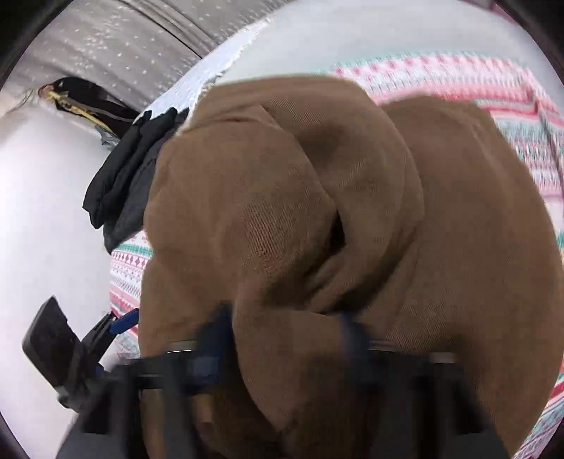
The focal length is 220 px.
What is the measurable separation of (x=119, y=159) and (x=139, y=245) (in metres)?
0.270

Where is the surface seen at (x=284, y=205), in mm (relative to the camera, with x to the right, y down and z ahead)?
(1, -17, 86)

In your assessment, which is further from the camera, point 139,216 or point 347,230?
point 139,216

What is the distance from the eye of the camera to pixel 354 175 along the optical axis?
0.304 feet

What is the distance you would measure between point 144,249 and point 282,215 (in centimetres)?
33.8

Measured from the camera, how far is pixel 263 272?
0.084m

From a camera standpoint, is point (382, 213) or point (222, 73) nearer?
point (382, 213)

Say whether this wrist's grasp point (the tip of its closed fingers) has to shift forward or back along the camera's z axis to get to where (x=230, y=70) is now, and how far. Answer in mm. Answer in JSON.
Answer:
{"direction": "forward", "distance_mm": 343}

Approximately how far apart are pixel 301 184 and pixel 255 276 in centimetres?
4.2

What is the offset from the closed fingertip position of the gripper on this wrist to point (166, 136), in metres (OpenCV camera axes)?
(-0.280, -0.302, 0.293)

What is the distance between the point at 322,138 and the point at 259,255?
6.5cm

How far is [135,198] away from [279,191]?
0.394 metres

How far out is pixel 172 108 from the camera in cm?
45.6

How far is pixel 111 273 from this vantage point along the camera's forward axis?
1.311 ft

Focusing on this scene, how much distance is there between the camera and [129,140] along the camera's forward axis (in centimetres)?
41.4

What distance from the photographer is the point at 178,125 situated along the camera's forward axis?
451 millimetres

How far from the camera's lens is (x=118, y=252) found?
40.4 cm

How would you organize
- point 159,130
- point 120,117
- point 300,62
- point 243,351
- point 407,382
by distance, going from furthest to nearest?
point 120,117 → point 159,130 → point 300,62 → point 243,351 → point 407,382

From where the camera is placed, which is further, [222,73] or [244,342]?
[222,73]

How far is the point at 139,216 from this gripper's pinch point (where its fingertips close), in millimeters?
354

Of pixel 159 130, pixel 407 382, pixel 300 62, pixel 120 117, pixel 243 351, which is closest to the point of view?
pixel 407 382

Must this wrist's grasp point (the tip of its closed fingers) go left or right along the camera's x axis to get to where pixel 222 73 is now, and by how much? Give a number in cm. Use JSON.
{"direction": "left", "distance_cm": 18.5}

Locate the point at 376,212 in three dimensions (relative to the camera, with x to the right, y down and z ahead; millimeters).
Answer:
(42, -16, 91)

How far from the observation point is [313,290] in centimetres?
9.0

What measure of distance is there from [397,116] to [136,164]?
513 millimetres

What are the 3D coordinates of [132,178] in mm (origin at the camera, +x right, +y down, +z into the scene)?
(-350, -158, 400)

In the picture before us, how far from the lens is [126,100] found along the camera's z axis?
127.6 cm
